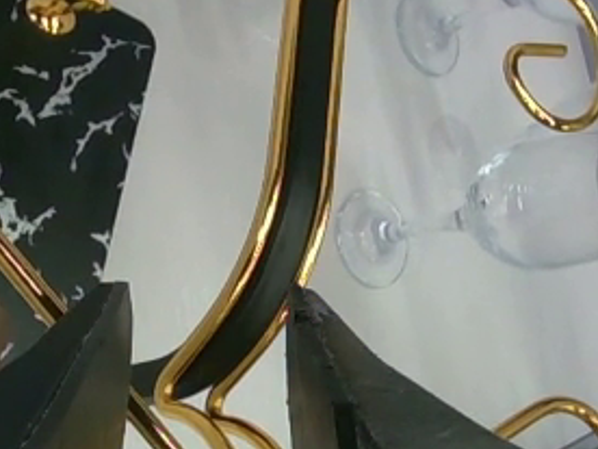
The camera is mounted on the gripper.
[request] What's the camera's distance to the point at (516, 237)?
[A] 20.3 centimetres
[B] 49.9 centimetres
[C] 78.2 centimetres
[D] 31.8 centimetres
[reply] [B] 49.9 centimetres
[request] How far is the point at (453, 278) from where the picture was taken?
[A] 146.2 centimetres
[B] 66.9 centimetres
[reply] [B] 66.9 centimetres
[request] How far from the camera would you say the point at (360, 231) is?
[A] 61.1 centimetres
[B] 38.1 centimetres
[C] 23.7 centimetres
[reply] [A] 61.1 centimetres
